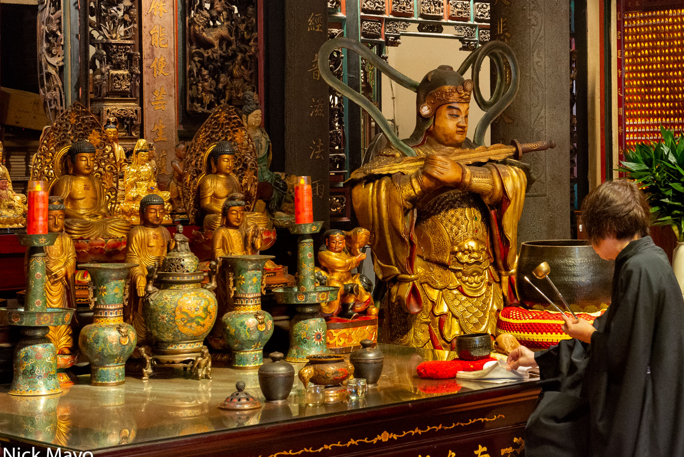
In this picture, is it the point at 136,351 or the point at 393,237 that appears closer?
the point at 136,351

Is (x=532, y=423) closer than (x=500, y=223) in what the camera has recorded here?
Yes

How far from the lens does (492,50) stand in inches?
150

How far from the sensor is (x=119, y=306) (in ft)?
7.91

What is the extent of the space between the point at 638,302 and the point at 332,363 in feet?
2.69

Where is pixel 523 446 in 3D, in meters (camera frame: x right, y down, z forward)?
(0.51, 0.62, 2.43)

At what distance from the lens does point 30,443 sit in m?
1.84

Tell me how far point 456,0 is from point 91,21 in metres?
3.91

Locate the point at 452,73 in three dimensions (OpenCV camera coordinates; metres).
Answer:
(0.47, -0.66, 3.65)

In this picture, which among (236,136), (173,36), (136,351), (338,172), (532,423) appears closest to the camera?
(532,423)

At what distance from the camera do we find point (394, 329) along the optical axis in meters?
3.58

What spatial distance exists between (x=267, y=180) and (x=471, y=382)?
12.4 ft

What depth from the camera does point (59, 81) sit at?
616 centimetres

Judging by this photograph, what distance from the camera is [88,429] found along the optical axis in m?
1.93

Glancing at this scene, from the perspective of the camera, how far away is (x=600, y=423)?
6.37 ft

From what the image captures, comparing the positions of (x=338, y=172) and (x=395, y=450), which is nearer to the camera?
(x=395, y=450)

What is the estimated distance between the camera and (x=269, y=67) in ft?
22.3

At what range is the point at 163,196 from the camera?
198 inches

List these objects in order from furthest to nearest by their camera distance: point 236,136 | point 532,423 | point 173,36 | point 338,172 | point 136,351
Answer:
point 338,172 → point 173,36 → point 236,136 → point 136,351 → point 532,423

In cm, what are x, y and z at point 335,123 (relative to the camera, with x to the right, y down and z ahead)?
(-6, -96, 785)

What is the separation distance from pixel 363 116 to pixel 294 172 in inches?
105

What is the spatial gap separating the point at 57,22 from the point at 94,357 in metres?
4.43

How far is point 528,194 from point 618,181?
2458mm
